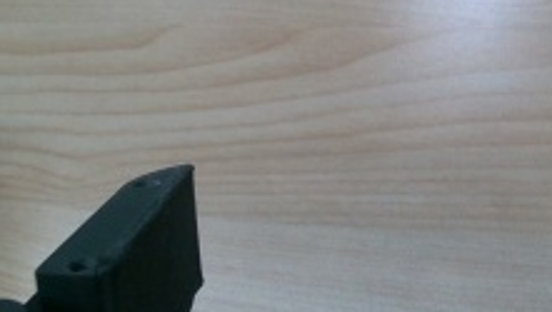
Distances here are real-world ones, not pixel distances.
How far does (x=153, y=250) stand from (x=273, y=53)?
134mm

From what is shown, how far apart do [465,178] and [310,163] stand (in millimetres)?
47

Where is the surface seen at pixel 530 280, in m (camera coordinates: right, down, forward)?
(0.066, 0.032, 0.133)

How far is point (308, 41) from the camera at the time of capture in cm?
20.4

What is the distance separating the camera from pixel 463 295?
0.441ft

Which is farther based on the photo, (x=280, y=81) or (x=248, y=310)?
(x=280, y=81)

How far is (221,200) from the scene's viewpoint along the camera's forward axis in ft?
0.55

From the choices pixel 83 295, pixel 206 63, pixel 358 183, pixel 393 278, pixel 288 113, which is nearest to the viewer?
pixel 83 295

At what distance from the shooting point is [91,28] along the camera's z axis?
0.23m

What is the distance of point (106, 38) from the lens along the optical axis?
225mm

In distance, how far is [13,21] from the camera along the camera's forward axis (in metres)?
0.24

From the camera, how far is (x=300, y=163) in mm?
170

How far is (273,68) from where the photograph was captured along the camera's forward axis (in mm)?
198

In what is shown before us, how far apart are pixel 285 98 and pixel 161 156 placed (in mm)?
45

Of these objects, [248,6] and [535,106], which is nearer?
[535,106]

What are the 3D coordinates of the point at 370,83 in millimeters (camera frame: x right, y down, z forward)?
(33, -25, 185)

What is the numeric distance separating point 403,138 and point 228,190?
57mm

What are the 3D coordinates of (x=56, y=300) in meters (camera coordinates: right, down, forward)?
(-0.026, 0.018, 0.069)

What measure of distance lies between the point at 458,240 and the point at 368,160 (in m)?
0.04

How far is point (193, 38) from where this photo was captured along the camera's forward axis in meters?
0.22

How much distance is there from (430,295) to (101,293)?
0.09m

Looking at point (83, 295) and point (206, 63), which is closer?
point (83, 295)

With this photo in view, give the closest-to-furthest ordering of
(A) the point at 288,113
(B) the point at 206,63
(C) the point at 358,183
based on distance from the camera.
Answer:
(C) the point at 358,183, (A) the point at 288,113, (B) the point at 206,63
